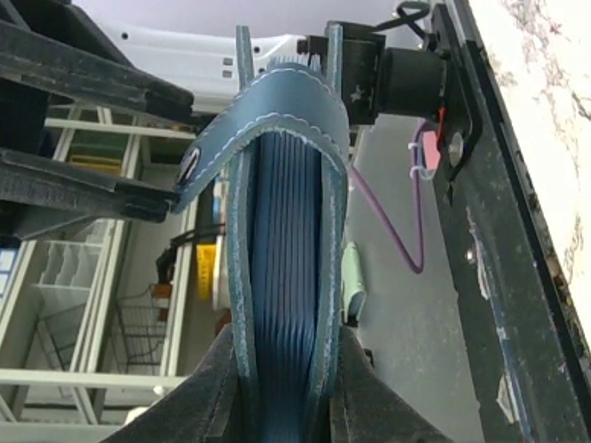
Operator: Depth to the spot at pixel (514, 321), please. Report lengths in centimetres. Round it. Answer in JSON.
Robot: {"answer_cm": 40}
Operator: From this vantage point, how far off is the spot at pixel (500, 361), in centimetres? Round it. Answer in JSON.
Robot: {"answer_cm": 41}
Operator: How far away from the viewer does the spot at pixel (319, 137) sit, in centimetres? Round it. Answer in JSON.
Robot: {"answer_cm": 12}
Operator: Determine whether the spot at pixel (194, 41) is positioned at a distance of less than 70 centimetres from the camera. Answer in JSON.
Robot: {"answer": true}
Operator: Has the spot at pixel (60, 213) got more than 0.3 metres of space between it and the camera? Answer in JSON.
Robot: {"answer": false}
